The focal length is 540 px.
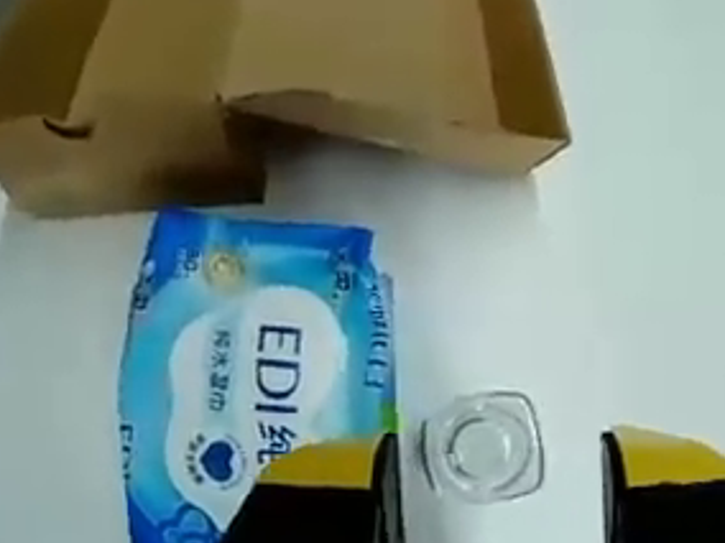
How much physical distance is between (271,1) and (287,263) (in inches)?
4.82

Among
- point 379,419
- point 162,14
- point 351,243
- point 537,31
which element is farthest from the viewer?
point 162,14

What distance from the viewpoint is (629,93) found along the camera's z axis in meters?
0.294

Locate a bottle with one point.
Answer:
(486, 442)

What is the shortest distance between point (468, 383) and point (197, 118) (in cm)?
16.8

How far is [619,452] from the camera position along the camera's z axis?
3.63 inches

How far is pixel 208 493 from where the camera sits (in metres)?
0.198

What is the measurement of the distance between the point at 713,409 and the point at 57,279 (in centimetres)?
36.6

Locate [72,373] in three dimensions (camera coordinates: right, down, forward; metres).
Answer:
(-0.163, 0.060, 0.265)

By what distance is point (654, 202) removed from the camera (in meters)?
0.267

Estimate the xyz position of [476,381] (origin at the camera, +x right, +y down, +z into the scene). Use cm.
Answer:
(5.1, 5.2, 24.6)

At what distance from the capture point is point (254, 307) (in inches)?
8.88

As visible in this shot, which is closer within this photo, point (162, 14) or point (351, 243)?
point (351, 243)

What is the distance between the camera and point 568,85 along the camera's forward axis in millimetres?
299

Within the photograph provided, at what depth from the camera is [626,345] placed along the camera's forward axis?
0.798 ft

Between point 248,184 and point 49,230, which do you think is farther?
point 49,230

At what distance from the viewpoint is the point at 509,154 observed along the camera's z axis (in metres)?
0.242

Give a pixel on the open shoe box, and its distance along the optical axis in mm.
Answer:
(254, 19), 222 mm

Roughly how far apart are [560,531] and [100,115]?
0.894 feet
